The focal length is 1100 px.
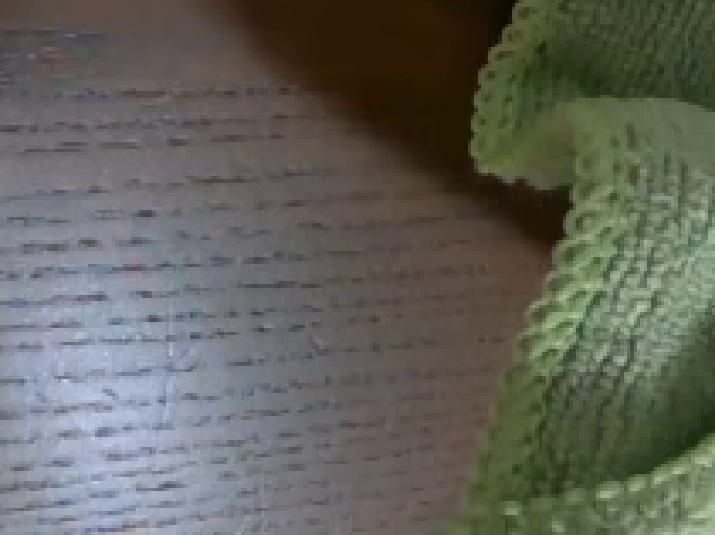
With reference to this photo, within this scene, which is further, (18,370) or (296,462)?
(296,462)

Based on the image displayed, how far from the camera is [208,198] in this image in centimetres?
12.9

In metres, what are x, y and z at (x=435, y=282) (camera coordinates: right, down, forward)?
(0.011, 0.002, 0.145)

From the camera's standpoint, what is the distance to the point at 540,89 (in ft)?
0.417

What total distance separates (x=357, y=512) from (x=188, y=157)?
0.216 feet

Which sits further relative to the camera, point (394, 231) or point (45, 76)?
point (394, 231)

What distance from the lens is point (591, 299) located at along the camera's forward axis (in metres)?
0.110

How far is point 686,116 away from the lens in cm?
12.0

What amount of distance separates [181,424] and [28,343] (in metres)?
0.024

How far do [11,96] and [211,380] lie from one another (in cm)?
4.5

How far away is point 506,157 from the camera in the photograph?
0.127 m

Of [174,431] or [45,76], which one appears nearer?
[45,76]

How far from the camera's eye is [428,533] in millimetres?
172

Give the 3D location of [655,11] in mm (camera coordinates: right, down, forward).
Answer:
(35, -30, 126)

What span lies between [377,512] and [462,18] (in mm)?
78

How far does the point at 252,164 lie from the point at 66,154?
2.0cm

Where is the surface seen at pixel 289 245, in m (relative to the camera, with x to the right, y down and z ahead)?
(-0.008, -0.003, 0.136)

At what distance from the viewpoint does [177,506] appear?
15.4cm

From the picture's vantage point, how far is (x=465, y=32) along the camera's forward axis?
12.6 centimetres

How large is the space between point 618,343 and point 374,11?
0.147ft

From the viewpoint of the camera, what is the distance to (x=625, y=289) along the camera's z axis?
112mm
